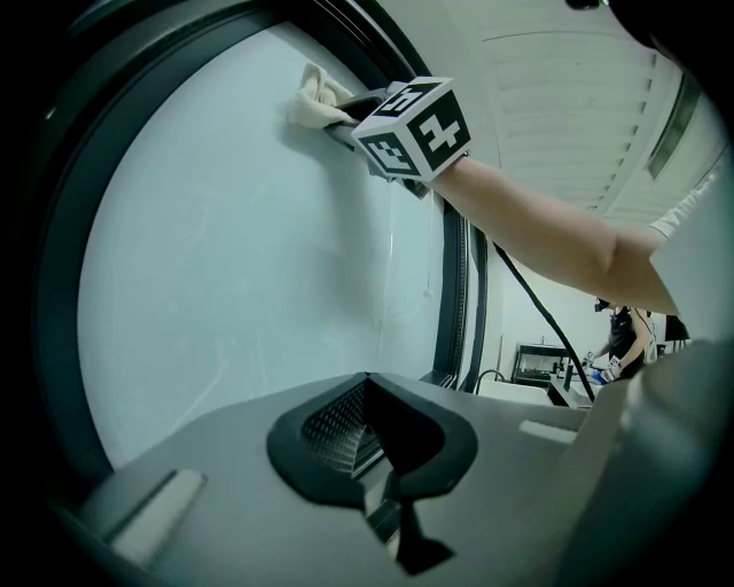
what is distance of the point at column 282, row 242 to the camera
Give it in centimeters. Close to 18.4 centimeters.
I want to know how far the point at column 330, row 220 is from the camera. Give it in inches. I'd say 9.3 inches.
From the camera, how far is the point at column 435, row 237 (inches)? Maybe 23.1 inches.
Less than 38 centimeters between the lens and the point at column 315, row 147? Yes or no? Yes.
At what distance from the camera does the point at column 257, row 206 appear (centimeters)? Approximately 15.8 centimeters.
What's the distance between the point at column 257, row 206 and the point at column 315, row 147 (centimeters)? It's about 13.8 centimeters.
